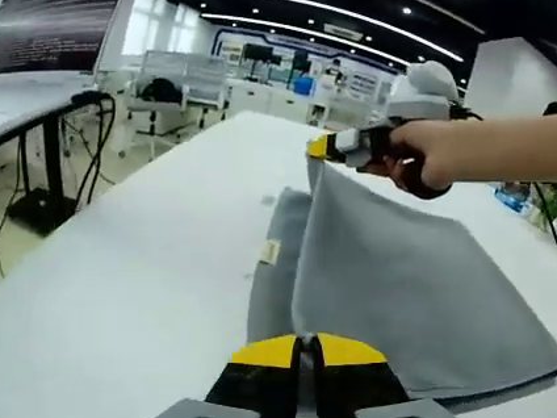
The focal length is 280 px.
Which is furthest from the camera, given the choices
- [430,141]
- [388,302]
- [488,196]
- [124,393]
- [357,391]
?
[488,196]

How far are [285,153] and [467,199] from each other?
22.83 inches

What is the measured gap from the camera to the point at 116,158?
225.9 cm

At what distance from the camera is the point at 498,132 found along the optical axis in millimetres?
164

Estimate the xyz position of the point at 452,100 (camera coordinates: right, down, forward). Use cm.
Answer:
(18.2, -11.8, 23.9)

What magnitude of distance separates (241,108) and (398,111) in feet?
8.835

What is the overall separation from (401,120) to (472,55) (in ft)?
18.908

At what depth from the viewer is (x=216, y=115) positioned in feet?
9.706

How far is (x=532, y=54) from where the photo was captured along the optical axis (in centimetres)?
206.9

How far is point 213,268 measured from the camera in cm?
24.9

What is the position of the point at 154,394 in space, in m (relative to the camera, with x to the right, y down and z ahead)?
(-0.080, 0.111, 0.130)

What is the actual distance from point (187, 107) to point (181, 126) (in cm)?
74.0

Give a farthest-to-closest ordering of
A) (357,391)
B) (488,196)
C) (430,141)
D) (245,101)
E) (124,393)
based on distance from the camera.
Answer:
(245,101) > (488,196) > (430,141) > (124,393) > (357,391)

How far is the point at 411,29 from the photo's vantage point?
405.9 centimetres

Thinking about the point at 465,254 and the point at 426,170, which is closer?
the point at 426,170

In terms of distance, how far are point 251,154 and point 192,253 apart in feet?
1.157

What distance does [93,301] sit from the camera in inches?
6.92

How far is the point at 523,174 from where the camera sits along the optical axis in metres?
0.153

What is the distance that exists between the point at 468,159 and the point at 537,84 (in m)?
4.112

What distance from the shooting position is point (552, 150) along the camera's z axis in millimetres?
126

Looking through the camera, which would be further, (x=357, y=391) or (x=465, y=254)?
(x=465, y=254)

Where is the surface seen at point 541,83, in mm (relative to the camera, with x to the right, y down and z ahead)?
(3423, -1735, 2152)

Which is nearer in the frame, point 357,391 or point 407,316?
point 357,391
